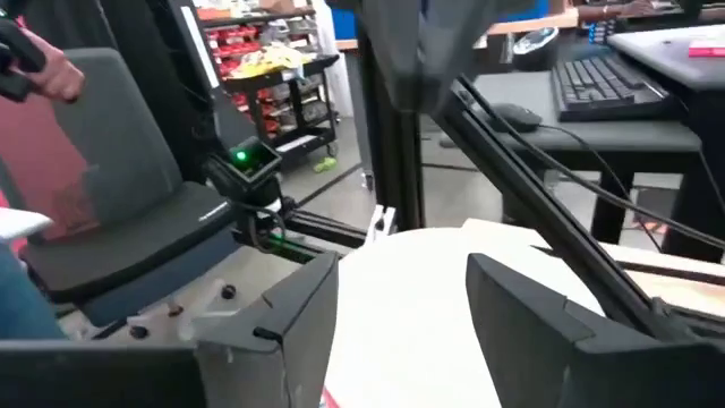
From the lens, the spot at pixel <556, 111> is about 28.0 in away.
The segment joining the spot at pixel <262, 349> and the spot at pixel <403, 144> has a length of 10.2 in.
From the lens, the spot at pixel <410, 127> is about 11.5 in away.
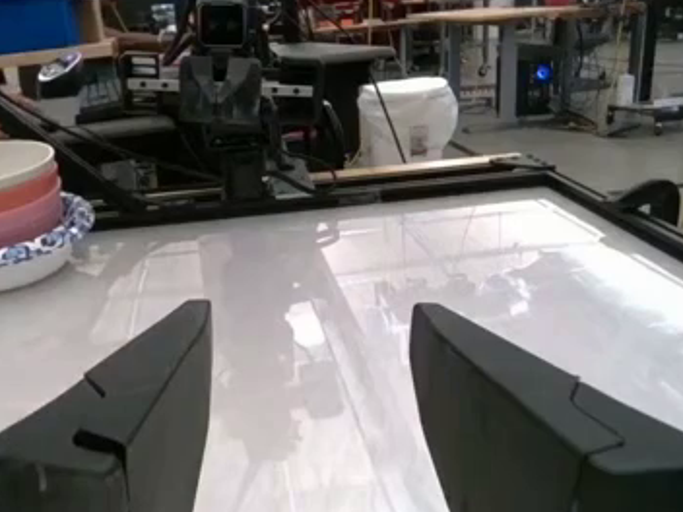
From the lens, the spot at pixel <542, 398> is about 3.0 in away.
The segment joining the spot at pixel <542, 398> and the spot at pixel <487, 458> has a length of 0.5 in.
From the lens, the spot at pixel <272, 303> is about 22.9 in away.
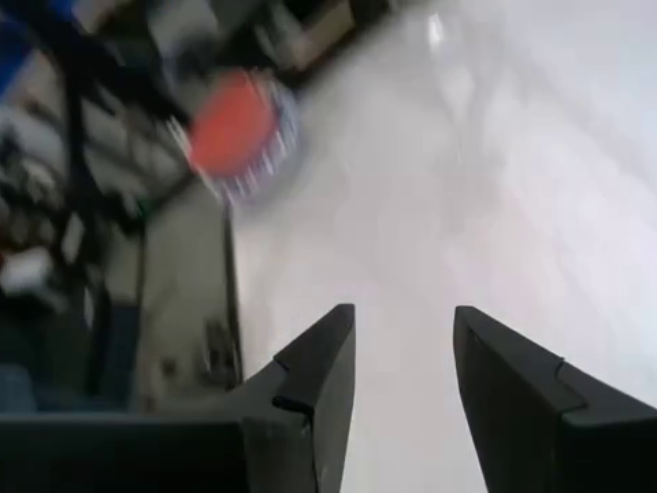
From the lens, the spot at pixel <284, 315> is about 20.1 in away.
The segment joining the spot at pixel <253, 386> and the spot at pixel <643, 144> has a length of 15.8 in.
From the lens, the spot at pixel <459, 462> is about 12.3 in away.
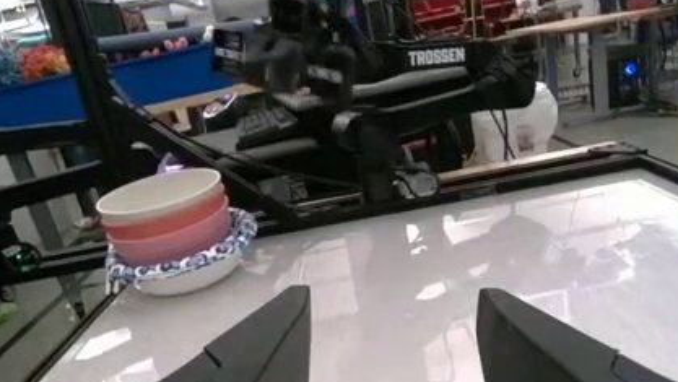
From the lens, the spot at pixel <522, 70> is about 30.9 in away.
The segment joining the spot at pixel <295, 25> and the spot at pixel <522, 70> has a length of 13.9 in.
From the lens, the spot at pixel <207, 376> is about 2.7 in away.
